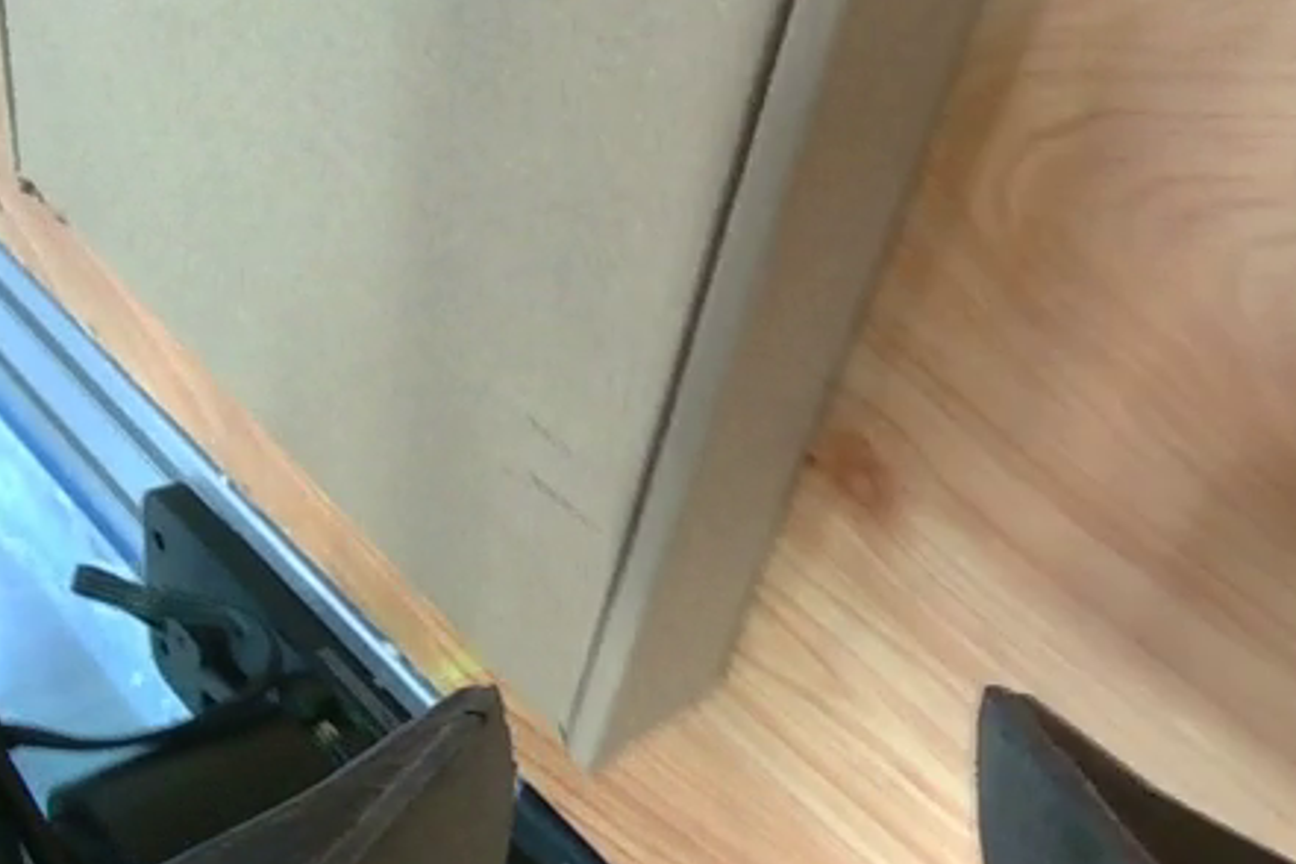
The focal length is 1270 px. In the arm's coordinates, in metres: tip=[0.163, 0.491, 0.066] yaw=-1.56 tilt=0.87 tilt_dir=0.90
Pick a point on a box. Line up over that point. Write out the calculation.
Box: at (471, 136)
Spot straight below the gripper: (922, 612)
Error right in the image ≈ -0.050 m
Error up in the image ≈ 0.065 m
Image right, in the arm's axes = (cos(yaw), sin(yaw)) = (cos(-1.56), sin(-1.56)) = (0.011, -1.000)
Image up, in the arm's axes = (-sin(yaw), cos(yaw)) = (1.000, 0.011)
Move = error right × image right + error up × image up = -0.050 × (0.011, -1.000) + 0.065 × (1.000, 0.011) = (0.064, 0.051) m
Target = tip + move = (0.163, 0.491) + (0.064, 0.051) = (0.227, 0.542) m
Length of the move = √(0.064² + 0.051²) = 0.082 m
Already lined up (within 0.02 m)? 0.082 ≥ 0.02, so no
